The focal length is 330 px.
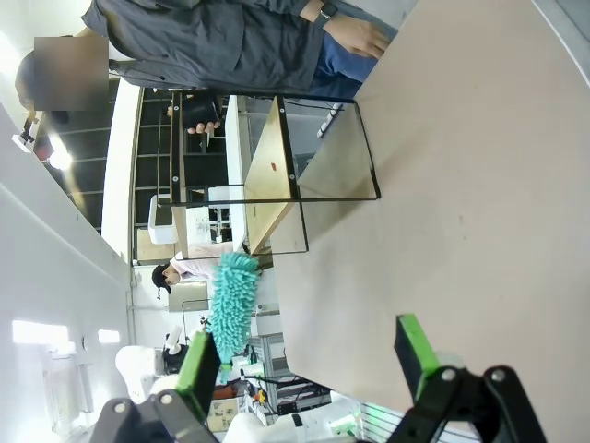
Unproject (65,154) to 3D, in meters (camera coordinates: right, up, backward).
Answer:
(-3.380, 1.083, -3.982)

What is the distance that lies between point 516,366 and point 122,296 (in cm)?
540.7

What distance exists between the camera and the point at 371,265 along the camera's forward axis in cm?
60.1

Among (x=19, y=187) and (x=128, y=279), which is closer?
(x=19, y=187)

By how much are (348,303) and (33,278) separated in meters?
2.642

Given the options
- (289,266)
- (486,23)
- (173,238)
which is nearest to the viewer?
(486,23)

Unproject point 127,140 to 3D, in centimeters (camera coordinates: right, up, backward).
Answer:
(-306.6, 159.6, -539.2)

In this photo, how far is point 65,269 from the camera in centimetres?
274.4

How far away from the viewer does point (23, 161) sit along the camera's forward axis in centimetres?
193.0

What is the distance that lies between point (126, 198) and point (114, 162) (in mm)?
726

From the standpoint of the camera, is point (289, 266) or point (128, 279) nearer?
point (289, 266)

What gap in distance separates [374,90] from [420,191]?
21.3cm

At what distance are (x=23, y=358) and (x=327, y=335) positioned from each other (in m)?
2.353

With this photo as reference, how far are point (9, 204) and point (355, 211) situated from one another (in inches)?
97.05

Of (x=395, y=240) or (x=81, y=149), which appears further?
(x=81, y=149)

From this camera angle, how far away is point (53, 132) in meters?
4.873

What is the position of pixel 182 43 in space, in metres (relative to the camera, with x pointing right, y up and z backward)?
(-0.252, 0.412, -0.634)

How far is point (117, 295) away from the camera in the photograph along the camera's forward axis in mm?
4482

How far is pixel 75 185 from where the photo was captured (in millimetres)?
4898

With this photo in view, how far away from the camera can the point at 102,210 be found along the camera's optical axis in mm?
5036

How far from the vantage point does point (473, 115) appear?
0.342 metres

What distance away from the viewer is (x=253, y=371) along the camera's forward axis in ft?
7.531

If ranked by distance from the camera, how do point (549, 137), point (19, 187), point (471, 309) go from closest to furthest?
point (549, 137) < point (471, 309) < point (19, 187)
